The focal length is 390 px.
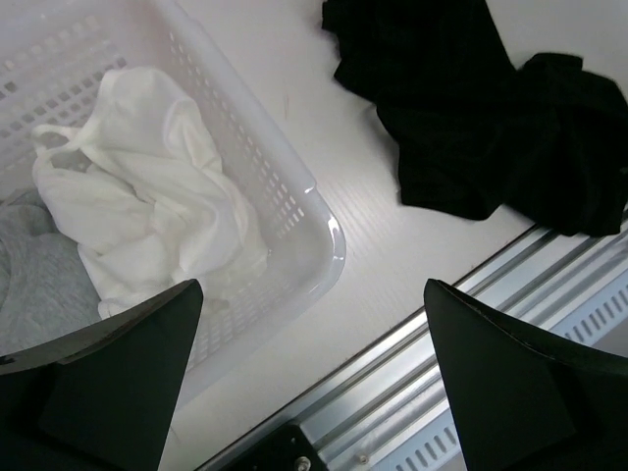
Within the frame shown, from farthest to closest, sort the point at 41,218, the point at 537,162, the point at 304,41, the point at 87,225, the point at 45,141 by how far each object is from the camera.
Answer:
the point at 304,41
the point at 537,162
the point at 45,141
the point at 41,218
the point at 87,225

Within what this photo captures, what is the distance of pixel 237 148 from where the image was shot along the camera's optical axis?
0.981 feet

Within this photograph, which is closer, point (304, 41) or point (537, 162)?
point (537, 162)

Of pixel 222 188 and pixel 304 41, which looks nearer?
pixel 222 188

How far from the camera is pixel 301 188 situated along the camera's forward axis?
0.851 ft

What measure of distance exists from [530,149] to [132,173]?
0.337 meters

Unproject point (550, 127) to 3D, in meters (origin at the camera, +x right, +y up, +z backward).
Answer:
(0.207, 0.101, -0.336)

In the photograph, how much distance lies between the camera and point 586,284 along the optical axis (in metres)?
0.389

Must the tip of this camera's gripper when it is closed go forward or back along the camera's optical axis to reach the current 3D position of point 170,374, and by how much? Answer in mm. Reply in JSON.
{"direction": "back", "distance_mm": 31}

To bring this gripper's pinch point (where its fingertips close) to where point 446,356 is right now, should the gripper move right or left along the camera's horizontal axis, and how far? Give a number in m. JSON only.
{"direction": "right", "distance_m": 0.044}

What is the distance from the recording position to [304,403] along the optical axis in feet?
1.148

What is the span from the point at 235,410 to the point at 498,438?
11.77 inches

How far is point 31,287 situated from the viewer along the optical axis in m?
0.258

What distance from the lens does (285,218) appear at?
30.3cm

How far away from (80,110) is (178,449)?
0.303 meters

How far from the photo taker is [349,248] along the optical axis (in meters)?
0.367

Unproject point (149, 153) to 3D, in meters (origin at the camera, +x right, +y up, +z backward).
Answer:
(-0.132, 0.069, -0.302)

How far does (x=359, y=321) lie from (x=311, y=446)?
119mm

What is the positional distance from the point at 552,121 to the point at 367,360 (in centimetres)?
27.2

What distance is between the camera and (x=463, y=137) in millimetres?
334

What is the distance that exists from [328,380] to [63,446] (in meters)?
0.302

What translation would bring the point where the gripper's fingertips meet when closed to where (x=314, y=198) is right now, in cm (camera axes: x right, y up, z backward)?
(0.0, 4.6, -10.9)

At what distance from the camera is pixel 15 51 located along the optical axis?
254 mm

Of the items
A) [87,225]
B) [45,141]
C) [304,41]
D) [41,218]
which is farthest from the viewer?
[304,41]

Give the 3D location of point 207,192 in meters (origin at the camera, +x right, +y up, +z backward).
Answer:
(-0.085, 0.038, -0.300)

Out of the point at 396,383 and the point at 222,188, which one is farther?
the point at 396,383

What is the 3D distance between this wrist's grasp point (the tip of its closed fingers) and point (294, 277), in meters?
0.133
